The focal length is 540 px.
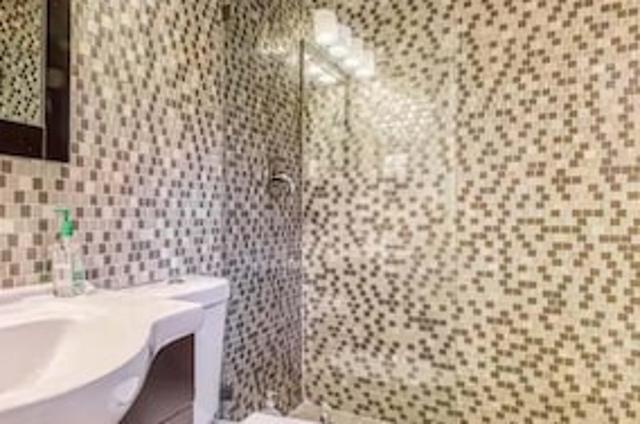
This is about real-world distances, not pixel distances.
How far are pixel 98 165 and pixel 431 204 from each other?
136cm

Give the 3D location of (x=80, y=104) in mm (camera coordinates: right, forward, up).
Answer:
(-540, 1108, 238)

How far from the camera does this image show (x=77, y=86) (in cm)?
110

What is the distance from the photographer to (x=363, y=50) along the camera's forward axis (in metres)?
2.18

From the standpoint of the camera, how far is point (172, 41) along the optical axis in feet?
4.42

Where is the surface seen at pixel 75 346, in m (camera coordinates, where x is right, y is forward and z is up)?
(-0.41, 0.82, -0.22)

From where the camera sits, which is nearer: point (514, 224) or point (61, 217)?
point (61, 217)

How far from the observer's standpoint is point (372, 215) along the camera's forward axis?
7.21 ft

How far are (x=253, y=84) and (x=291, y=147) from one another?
0.33 meters

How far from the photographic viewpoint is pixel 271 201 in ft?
6.22

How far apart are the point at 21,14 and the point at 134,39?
31 centimetres

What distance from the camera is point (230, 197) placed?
5.43ft

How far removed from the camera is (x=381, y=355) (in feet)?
7.05

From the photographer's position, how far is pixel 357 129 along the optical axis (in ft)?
7.25

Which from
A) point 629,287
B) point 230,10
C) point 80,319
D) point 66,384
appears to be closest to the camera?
point 66,384

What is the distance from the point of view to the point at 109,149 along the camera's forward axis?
1.20m

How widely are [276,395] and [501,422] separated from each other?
2.63 feet

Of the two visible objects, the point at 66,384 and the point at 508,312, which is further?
the point at 508,312

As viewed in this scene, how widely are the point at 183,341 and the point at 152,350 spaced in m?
0.21

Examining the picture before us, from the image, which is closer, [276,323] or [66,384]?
[66,384]

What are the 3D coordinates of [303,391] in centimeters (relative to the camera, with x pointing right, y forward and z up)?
(-10, 205, -67)

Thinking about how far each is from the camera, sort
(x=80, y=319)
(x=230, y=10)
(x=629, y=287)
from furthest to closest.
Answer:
(x=629, y=287)
(x=230, y=10)
(x=80, y=319)

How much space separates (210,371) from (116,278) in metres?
0.36
